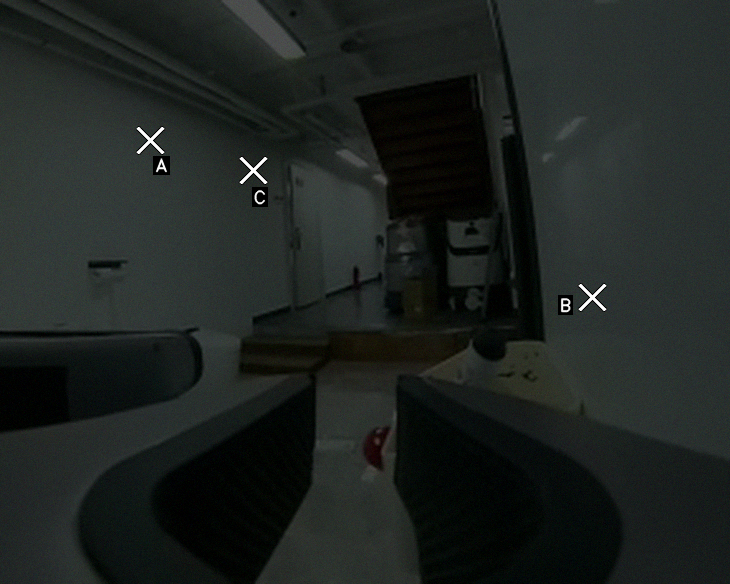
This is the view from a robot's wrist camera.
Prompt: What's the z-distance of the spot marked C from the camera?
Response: 11.8 feet.

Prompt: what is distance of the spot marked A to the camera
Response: 8.1 feet.

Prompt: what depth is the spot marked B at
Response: 0.5 feet.

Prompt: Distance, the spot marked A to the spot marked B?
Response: 10.2 feet.

